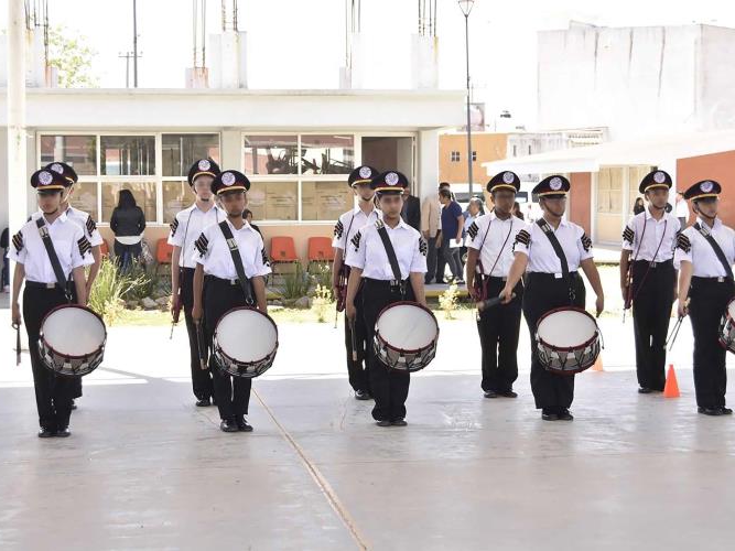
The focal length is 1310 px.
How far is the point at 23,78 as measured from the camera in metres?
14.4

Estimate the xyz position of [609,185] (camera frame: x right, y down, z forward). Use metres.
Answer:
(7.67, -2.84, 41.58)

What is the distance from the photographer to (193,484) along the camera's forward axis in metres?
7.60

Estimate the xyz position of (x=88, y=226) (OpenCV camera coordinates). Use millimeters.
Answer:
(-2015, -354, 9488)

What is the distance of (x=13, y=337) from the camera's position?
15640mm

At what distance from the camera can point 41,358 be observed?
8933 millimetres

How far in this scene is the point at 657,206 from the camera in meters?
11.1

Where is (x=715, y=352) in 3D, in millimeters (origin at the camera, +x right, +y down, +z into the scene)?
(2674, 588, 10092)

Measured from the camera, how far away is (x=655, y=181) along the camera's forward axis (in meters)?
10.9

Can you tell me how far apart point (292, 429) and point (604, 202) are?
33.9m

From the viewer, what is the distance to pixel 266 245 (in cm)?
2276

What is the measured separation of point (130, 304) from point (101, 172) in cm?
442

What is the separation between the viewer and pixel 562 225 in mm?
9933

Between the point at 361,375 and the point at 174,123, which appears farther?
the point at 174,123

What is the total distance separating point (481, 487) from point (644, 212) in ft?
15.5

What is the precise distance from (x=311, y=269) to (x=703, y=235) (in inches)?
466

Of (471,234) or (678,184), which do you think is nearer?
(471,234)

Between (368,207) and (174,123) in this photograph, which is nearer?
(368,207)

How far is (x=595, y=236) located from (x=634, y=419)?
33.3 m

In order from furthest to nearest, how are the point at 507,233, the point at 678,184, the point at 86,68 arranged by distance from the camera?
the point at 86,68 > the point at 678,184 > the point at 507,233

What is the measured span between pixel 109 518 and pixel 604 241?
3633 cm

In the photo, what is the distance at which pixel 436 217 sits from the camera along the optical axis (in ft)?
74.1

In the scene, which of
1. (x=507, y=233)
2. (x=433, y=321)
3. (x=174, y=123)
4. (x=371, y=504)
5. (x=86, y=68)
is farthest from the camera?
(x=86, y=68)
